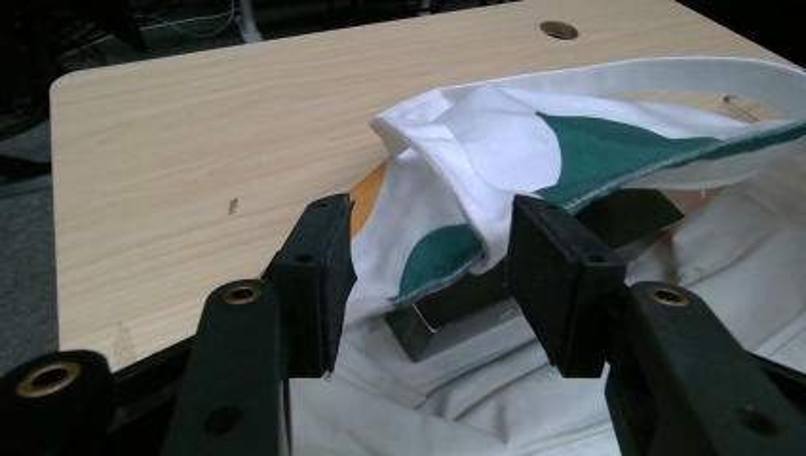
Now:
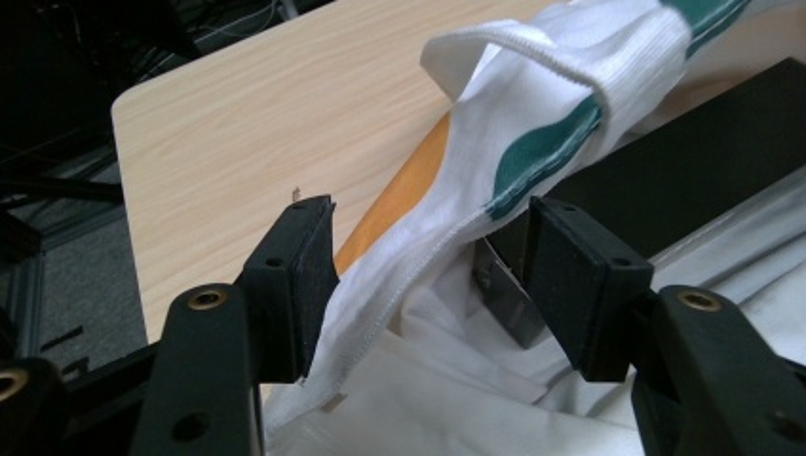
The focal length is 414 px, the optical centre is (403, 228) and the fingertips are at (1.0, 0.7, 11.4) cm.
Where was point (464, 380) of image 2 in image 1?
[361, 386]
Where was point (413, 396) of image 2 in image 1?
[314, 392]
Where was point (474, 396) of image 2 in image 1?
[366, 398]
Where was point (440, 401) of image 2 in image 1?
[336, 398]
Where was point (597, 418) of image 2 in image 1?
[459, 422]
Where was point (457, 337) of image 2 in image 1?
[357, 349]
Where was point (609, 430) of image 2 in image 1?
[464, 431]
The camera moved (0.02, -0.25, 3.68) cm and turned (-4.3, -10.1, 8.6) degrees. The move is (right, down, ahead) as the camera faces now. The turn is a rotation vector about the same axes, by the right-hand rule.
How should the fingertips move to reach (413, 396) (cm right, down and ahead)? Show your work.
Same point in image 1: (314, 392)
Lens distortion: small
With the camera's turn undone = (314, 392) rotated by (4.3, 10.1, -8.6) degrees = (411, 360)
Disparity in y = 360 - 396 = -36 px
Pixels from centre = 360 - 228 = 132 px
Depth = (focal length · move down - pixels from centre · move ahead) / disparity = (414 · (-0.25) - 132 · 3.68) / (-36) = (-103.5 - 485.76) / (-36) = -589.26 / (-36) = 16.4 cm
Right of the camera = (x - centre x) · depth / focal length = (413 - 403) · 16.4 / 414 = 0.4 cm
Down from the camera = (y - centre y) · depth / focal length = (396 - 228) · 16.4 / 414 = 6.7 cm
From the fingertips = (right, down, depth) - fingertips = (0.4, 6.7, 16.4) - (1.0, 0.7, 11.4) = (-0.6, 6.0, 5.0) cm
Is that point where the fingertips would close? no
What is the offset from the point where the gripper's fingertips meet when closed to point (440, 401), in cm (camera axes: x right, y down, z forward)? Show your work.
Same point in image 1: (336, 398)
Lens distortion: small
With the camera's turn undone = (336, 398) rotated by (4.3, 10.1, -8.6) degrees = (433, 364)
Disparity in y = 364 - 401 = -37 px
Pixels from centre = 364 - 228 = 136 px
Depth = (focal length · move down - pixels from centre · move ahead) / disparity = (414 · (-0.25) - 136 · 3.68) / (-37) = (-103.5 - 500.48) / (-37) = -603.98 / (-37) = 16.3 cm
Right of the camera = (x - centre x) · depth / focal length = (440 - 403) · 16.3 / 414 = 1.5 cm
Down from the camera = (y - centre y) · depth / focal length = (401 - 228) · 16.3 / 414 = 6.8 cm
From the fingertips = (right, down, depth) - fingertips = (1.5, 6.8, 16.3) - (1.0, 0.7, 11.4) = (0.5, 6.1, 4.9) cm
Is that point where the fingertips would close? no
